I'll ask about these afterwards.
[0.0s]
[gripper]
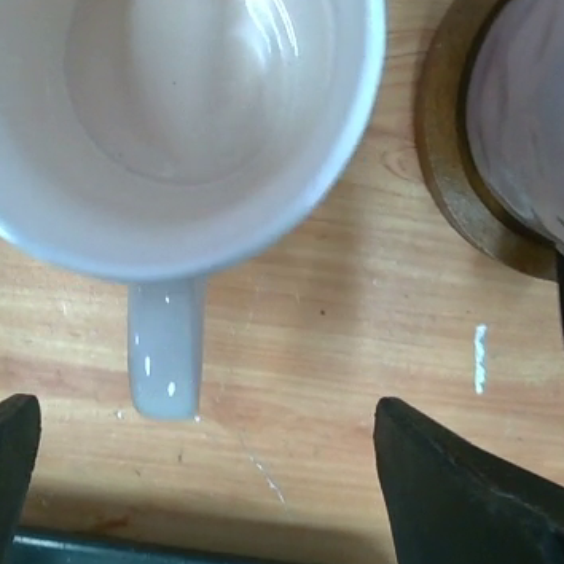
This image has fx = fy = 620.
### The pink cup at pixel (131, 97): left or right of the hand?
left

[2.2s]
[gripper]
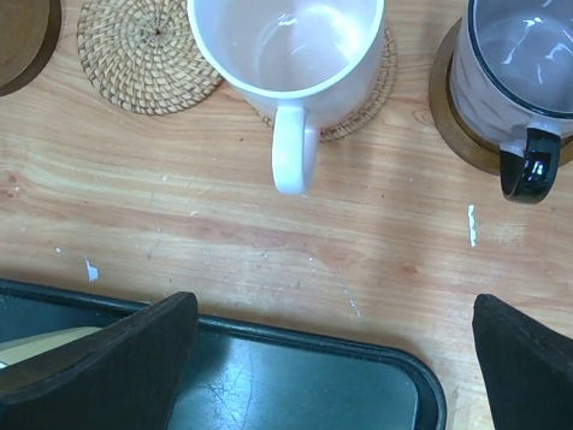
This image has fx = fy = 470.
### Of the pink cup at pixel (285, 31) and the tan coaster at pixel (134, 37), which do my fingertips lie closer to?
the pink cup

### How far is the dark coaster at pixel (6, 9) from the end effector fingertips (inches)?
12.8 inches

